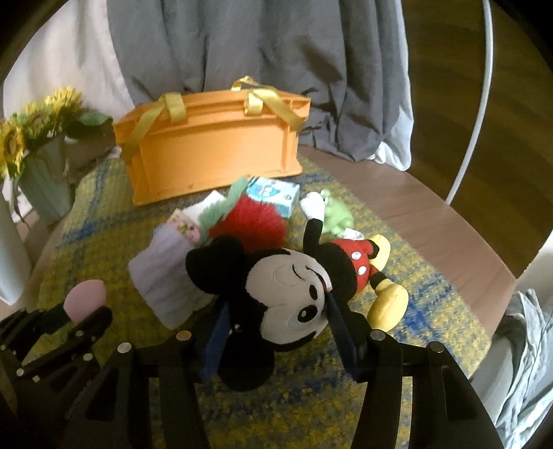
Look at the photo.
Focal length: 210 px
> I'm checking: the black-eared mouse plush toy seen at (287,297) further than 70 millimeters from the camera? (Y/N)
Y.
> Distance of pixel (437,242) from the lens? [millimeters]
271 millimeters.
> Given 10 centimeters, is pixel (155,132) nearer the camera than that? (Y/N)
N.
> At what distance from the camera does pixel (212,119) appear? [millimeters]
241 millimeters.
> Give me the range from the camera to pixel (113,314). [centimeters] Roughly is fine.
15 centimeters.
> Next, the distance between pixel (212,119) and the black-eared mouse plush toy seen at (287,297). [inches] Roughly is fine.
10 inches.
